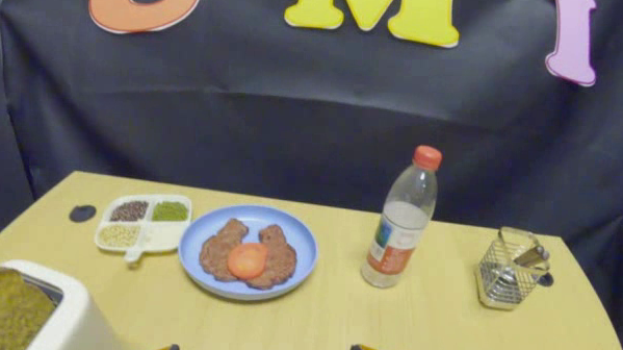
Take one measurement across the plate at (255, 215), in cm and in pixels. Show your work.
Real size ≈ 20.5 cm
Opposite edges: (179, 253), (317, 253)
Size in pixels = 317 - 179 = 138 px
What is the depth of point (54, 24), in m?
0.546
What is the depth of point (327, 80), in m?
0.636
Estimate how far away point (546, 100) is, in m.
0.533
